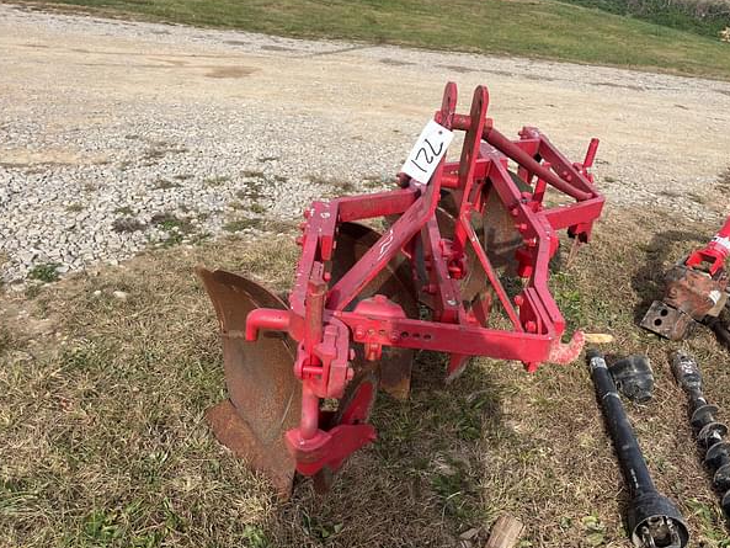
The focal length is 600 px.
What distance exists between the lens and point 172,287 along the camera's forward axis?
172 inches

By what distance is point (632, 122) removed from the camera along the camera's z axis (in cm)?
1098

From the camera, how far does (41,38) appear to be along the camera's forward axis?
11.6 metres

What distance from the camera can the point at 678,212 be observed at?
23.1 ft

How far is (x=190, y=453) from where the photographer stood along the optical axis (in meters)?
3.07

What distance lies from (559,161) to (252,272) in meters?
2.48

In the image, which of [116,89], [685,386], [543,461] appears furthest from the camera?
[116,89]

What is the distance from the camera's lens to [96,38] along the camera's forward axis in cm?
1212

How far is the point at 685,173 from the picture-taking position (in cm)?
853

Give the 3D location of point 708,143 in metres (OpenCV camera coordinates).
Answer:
(5.84, -2.22, 10.27)

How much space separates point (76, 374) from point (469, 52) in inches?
579

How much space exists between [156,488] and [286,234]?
9.37ft

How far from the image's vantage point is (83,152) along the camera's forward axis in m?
6.61

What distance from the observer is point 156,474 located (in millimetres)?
2933

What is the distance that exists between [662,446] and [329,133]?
237 inches

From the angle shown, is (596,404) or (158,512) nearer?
(158,512)

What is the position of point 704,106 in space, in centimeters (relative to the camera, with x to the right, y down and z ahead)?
(738, -363, 1311)

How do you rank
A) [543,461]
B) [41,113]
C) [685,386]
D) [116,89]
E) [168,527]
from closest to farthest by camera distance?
[168,527], [543,461], [685,386], [41,113], [116,89]

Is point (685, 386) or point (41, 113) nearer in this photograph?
point (685, 386)

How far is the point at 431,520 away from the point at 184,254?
2949 mm

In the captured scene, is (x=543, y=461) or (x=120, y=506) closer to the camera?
(x=120, y=506)

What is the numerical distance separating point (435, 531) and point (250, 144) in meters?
5.60

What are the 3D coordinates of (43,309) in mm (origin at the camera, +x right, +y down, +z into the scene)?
(-2131, 237, 3965)
